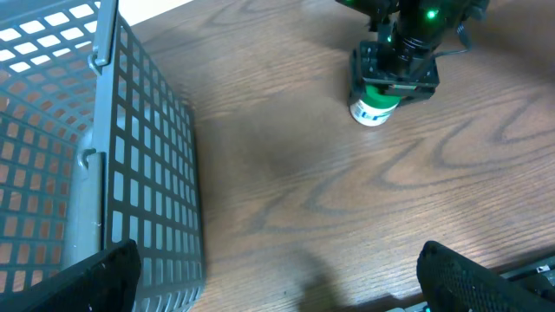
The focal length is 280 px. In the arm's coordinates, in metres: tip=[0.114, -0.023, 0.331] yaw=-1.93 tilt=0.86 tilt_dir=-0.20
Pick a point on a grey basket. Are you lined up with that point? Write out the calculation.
Grey basket: at (99, 189)
Where the gripper would land if lowered straight down: (320, 269)
Gap right in the picture ≈ -0.141 m
Gap up in the picture ≈ 0.048 m
Picture right, in the arm's axes = (cos(yaw), sin(yaw)) = (cos(-1.93), sin(-1.93)) = (-0.352, -0.936)
Picture up, in the arm's axes = (-sin(yaw), cos(yaw)) = (0.936, -0.352)
Move = gap right · picture right + gap up · picture up = -0.141 · (-0.352, -0.936) + 0.048 · (0.936, -0.352) = (0.095, 0.115) m
Target = tip + move = (0.114, -0.023) + (0.095, 0.115) = (0.209, 0.092) m
Length of the move = √(0.095² + 0.115²) = 0.149 m
Lined up (within 0.02 m)? 0.149 ≥ 0.02, so no
